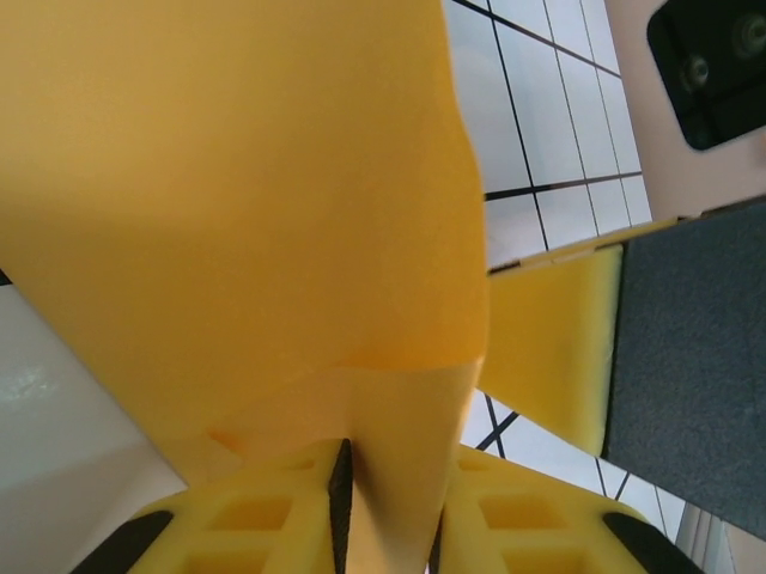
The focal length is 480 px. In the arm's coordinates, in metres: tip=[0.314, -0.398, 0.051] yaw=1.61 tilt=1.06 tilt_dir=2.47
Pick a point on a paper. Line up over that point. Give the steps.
Paper: pixel (239, 179)
Spot straight below the gripper: (275, 452)
Offset right in the picture ≈ -0.016 m
Offset up in the picture ≈ 0.068 m
Picture right, in the arm's axes = (cos(yaw), sin(yaw)) = (cos(1.61), sin(1.61)) = (-0.039, 0.999)
Picture up, in the arm's axes = (-sin(yaw), cos(yaw)) = (-0.999, -0.039)
Move = offset right × picture right + offset up × picture up = -0.016 × (-0.039, 0.999) + 0.068 × (-0.999, -0.039) = (-0.067, -0.019) m
New position = tip + move = (0.314, -0.398) + (-0.067, -0.019) = (0.247, -0.417) m
Distance to move = √((-0.067)² + (-0.019)²) = 0.070 m
Lined up already (within 0.02 m)? 0.070 ≥ 0.02, so no
